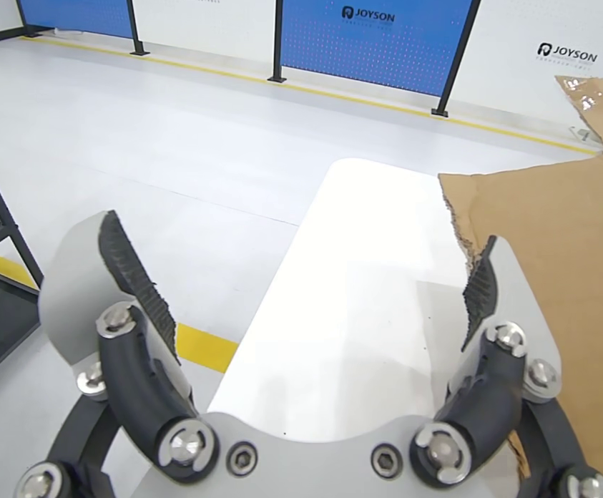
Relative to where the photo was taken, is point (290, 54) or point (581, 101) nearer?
point (581, 101)

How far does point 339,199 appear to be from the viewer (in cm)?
42.6

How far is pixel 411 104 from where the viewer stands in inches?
108.12

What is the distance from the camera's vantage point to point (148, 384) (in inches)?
2.91

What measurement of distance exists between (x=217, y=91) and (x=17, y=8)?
8.834 ft

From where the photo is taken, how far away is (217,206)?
4.998ft

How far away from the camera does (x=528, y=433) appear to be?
0.080 meters

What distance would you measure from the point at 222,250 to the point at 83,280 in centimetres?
126.0

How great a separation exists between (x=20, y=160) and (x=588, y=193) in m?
2.171

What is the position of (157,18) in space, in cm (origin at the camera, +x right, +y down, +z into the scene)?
(-132.1, -208.7, 293.4)

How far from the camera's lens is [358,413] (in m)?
0.237

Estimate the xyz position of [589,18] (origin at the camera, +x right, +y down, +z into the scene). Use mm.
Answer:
(1975, -1571, 2055)

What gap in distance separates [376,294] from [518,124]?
3.039 meters

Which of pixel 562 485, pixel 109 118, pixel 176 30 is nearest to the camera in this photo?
pixel 562 485

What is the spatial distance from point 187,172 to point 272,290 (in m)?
1.547

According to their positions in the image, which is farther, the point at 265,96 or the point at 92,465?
the point at 265,96

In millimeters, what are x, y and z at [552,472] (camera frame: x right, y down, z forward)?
(53, 47, 70)

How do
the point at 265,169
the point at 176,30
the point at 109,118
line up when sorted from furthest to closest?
1. the point at 176,30
2. the point at 109,118
3. the point at 265,169

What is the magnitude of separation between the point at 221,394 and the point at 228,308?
3.025ft

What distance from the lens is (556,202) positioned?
0.660 feet

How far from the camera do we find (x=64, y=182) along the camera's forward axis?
5.069ft

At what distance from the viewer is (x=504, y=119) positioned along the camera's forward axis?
262.5 centimetres

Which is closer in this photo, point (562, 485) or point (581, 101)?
point (562, 485)
